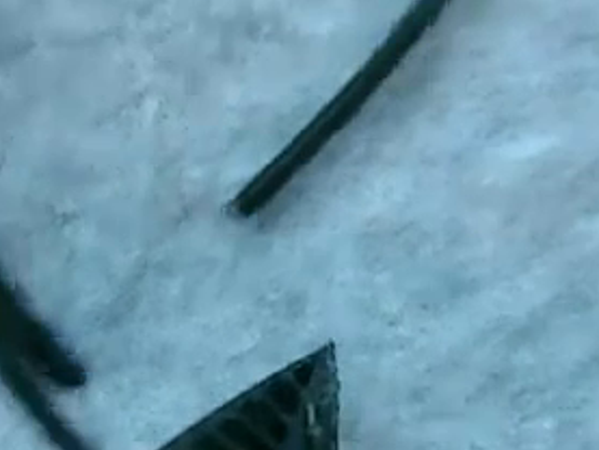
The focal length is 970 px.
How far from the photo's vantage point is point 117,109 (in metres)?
0.125

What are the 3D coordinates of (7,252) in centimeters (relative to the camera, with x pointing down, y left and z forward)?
(0.4, 3.8, 13.2)

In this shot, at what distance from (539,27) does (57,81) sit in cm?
6.0

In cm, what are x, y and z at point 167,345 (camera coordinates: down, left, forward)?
(1.6, 1.7, 13.0)

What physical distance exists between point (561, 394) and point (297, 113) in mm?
47

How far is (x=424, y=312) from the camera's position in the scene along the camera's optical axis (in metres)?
0.120

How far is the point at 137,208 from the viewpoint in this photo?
0.127 metres

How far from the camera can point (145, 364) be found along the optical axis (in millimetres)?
131

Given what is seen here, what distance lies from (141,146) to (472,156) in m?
0.041

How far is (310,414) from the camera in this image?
11.4 cm

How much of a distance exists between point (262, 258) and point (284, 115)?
0.72 inches

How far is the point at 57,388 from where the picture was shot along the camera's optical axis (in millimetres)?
134

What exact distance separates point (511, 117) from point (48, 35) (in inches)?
2.28

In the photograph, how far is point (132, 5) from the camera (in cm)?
12.2

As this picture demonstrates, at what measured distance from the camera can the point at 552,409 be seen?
11.9 centimetres

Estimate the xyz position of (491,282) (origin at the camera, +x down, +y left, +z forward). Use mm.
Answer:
(7, -23, 118)

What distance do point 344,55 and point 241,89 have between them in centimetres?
1.4

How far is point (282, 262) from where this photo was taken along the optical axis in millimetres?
124
